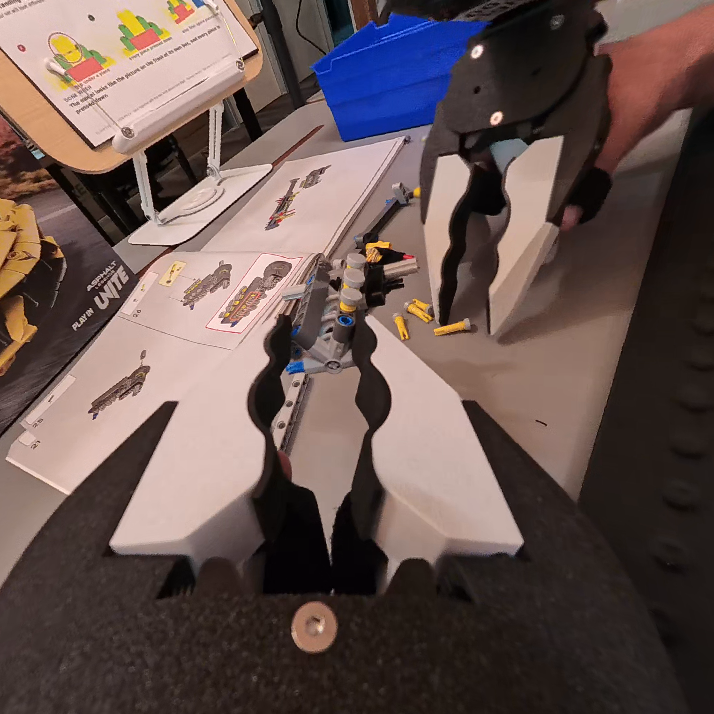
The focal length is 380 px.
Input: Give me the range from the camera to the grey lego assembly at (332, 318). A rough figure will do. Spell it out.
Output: Fifteen centimetres.
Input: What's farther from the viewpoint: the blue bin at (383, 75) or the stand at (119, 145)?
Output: The blue bin.
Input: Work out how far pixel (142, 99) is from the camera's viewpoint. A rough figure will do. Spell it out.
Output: Forty-two centimetres.
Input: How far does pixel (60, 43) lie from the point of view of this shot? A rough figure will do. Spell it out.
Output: Thirty-seven centimetres.
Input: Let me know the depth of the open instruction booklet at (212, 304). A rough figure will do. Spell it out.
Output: Thirty-five centimetres.
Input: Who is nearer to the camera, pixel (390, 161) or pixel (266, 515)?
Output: Pixel (266, 515).
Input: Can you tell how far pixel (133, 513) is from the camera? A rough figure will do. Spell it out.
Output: Six centimetres.
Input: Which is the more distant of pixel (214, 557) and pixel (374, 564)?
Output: Pixel (374, 564).
